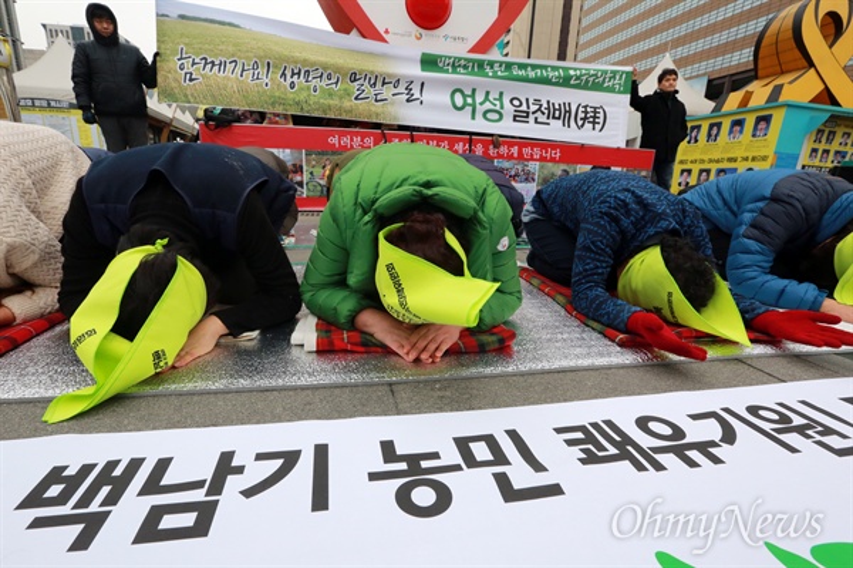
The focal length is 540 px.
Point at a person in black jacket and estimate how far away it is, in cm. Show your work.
Position in the image: (195, 228)
Opposite edges: (67, 217), (283, 251)
Size in the image = √((283 − 67)² + (251 − 217)²) = 219 px
Physical size ≈ 54.9 cm
Distance from the camera = focal length × physical size ÷ size in the image = 540 × 54.9 ÷ 219 = 135.4 cm
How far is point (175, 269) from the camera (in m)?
1.15
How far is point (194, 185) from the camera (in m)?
1.32
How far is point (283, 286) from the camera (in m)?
1.48
